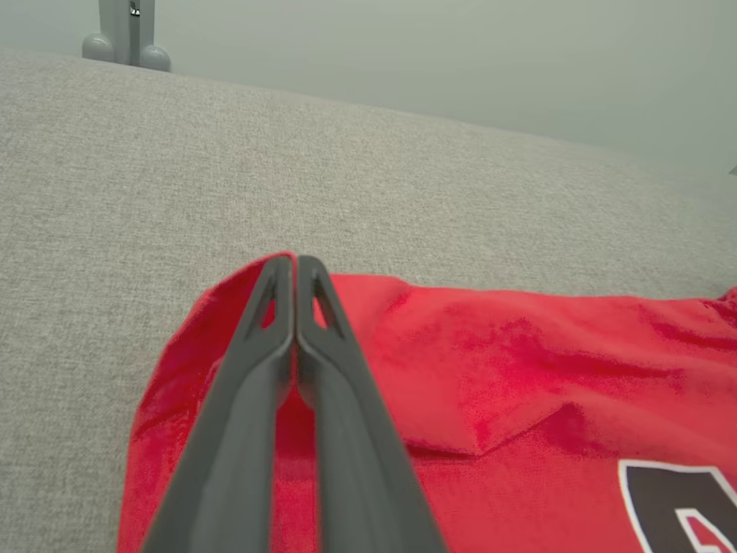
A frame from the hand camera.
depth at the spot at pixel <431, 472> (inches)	6.0
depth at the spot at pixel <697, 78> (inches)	26.4
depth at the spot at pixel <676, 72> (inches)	25.9
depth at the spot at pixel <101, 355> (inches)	5.1
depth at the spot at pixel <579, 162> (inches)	14.1
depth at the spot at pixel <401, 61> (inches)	22.5
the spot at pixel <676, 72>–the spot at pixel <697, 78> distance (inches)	1.4
